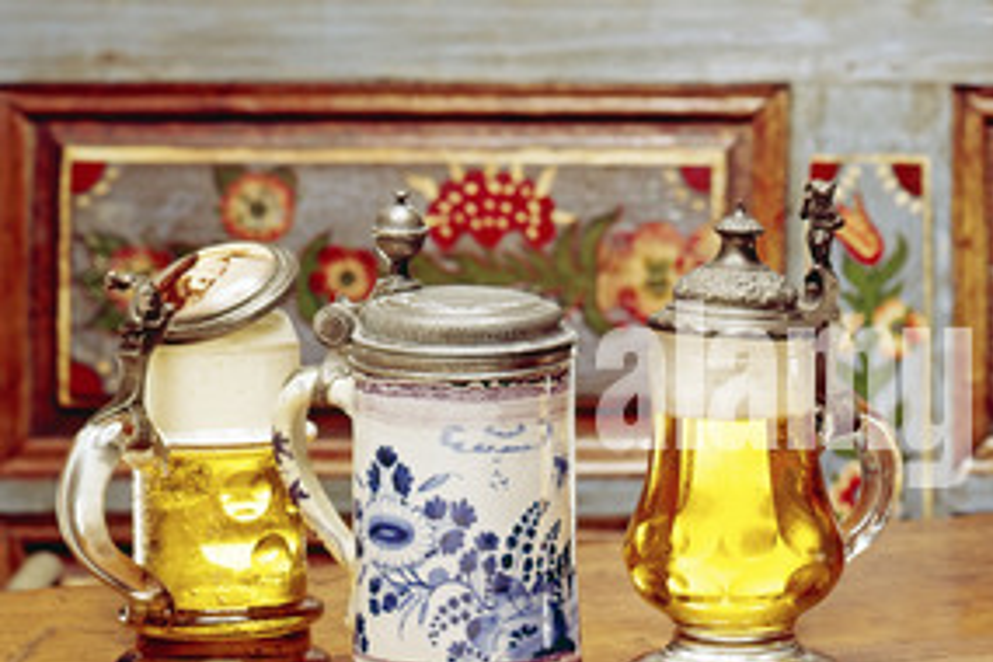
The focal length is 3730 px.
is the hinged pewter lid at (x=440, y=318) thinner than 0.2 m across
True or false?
True
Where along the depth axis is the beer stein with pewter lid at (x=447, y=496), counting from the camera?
1.59 m
